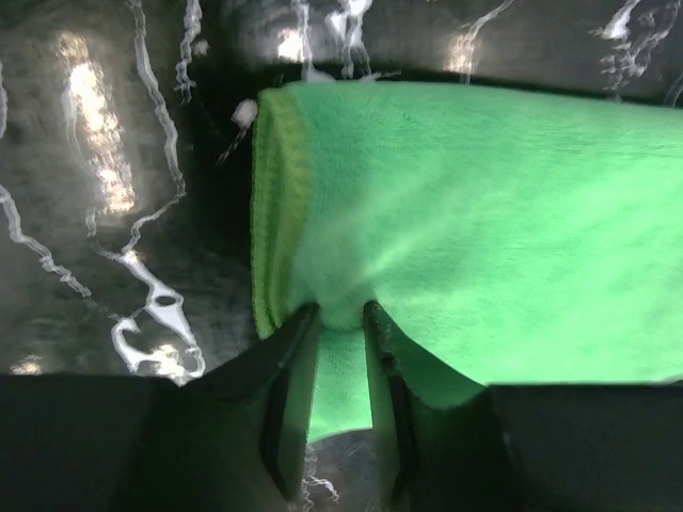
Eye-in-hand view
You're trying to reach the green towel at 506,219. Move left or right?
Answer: Right.
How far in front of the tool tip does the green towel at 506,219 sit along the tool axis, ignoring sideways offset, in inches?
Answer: Around 1.0 inches.
